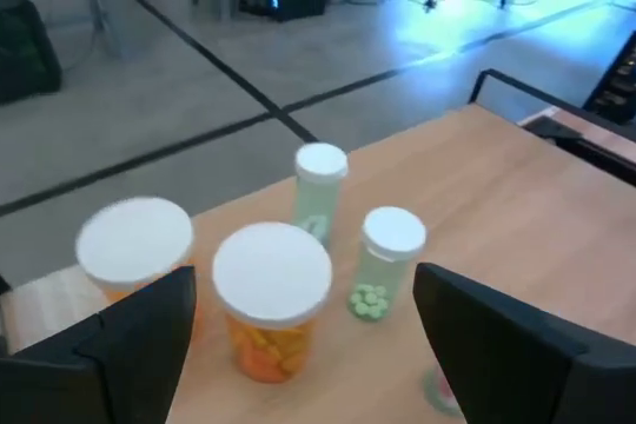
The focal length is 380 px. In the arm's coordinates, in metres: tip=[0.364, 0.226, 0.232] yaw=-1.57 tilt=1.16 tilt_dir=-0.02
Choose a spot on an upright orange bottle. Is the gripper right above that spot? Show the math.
Upright orange bottle: pixel (269, 303)
Where the gripper would land: (296, 336)
Error right in the image ≈ -0.010 m
Error up in the image ≈ 0.008 m
Image right, in the arm's axes = (cos(yaw), sin(yaw)) = (cos(-1.57), sin(-1.57)) = (0.001, -1.000)
Image up, in the arm's axes = (-sin(yaw), cos(yaw)) = (1.000, 0.001)
Move = error right × image right + error up × image up = -0.010 × (0.001, -1.000) + 0.008 × (1.000, 0.001) = (0.008, 0.010) m
Goal = tip + move = (0.364, 0.226) + (0.008, 0.010) = (0.372, 0.236) m
Distance to move = √(0.008² + 0.010²) = 0.013 m
Lined up (within 0.02 m)? 0.013 < 0.02, so yes
